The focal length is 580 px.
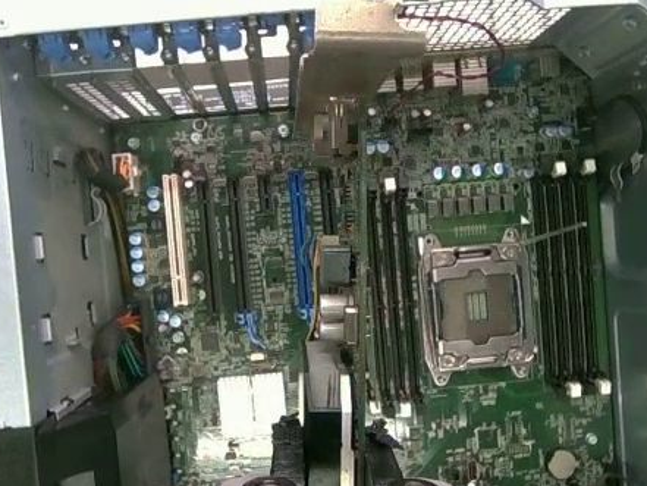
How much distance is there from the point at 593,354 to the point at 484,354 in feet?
0.248

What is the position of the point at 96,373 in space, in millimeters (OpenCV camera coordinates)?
(-126, 72, 313)

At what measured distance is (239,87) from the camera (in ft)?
1.093

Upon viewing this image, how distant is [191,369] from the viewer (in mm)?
383

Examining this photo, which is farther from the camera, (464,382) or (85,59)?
(464,382)

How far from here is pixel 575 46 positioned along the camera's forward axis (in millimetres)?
334

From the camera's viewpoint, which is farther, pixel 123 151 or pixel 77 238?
pixel 123 151

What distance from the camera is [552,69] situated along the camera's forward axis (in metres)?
0.379

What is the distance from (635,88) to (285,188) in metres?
0.222

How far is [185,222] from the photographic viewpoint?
38.3 cm

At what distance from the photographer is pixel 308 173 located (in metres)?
0.390

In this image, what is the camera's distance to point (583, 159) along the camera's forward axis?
1.313 ft

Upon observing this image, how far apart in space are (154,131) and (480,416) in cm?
29.3

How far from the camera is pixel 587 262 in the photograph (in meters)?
0.399

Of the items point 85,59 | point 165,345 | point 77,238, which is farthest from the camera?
point 165,345

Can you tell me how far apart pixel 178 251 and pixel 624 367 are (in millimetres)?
307

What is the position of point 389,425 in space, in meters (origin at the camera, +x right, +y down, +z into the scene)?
(0.045, 0.124, 0.391)
